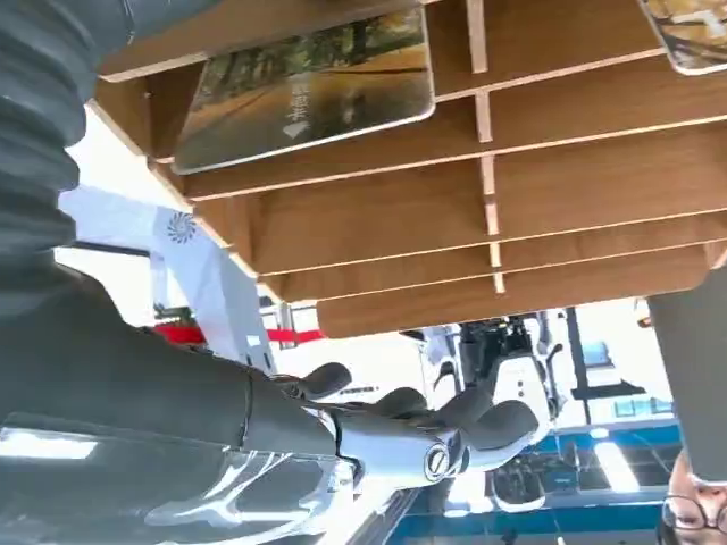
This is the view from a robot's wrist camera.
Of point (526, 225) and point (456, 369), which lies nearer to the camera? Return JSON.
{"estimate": "point (526, 225)"}

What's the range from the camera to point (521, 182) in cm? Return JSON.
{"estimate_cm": 19.4}

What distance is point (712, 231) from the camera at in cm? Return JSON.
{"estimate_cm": 19.3}

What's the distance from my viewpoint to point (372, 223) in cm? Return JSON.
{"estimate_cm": 20.2}

